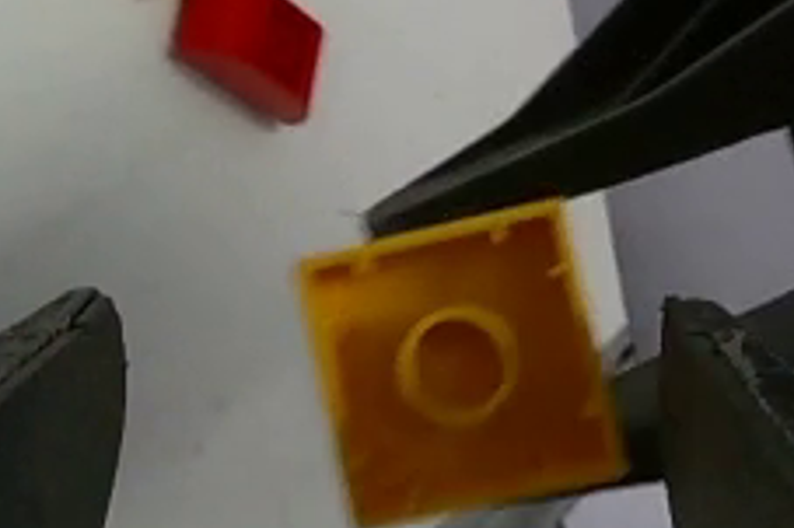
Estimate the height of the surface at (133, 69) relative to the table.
~0 mm
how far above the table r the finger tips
~217 mm
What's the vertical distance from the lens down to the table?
~299 mm
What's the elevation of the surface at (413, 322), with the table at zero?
~209 mm
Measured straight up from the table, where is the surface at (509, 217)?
~220 mm
